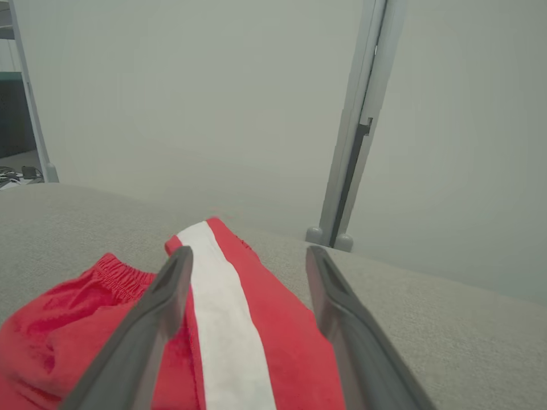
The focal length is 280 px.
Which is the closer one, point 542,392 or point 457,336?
point 542,392

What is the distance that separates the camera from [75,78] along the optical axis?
0.771m

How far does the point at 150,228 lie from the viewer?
1.169ft

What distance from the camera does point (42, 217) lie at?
1.142ft

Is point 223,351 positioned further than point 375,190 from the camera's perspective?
No

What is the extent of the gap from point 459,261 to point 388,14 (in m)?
0.491

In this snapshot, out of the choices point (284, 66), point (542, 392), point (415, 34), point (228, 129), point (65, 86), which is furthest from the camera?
point (65, 86)

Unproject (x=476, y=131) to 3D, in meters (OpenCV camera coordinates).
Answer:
(0.351, -0.127, 0.534)

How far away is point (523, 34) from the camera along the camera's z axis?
0.472 meters

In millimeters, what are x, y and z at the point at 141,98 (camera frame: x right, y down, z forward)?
(-348, -280, 730)

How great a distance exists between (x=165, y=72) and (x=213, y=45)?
0.472 ft

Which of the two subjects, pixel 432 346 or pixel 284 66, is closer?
pixel 432 346

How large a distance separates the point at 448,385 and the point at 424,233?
0.469m

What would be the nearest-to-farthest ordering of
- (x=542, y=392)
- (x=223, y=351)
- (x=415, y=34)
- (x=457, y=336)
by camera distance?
(x=223, y=351), (x=542, y=392), (x=457, y=336), (x=415, y=34)

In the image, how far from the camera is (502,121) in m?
0.516

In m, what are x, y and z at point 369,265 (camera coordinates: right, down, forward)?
(0.115, 0.074, 0.352)

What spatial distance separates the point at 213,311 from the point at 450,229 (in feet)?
1.941

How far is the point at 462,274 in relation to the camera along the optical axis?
62.2cm

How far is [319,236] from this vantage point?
27.64 inches

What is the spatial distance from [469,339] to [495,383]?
0.046 meters

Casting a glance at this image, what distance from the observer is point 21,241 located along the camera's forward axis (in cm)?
28.8

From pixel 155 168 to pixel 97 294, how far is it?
0.670 meters

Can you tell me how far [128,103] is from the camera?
747mm
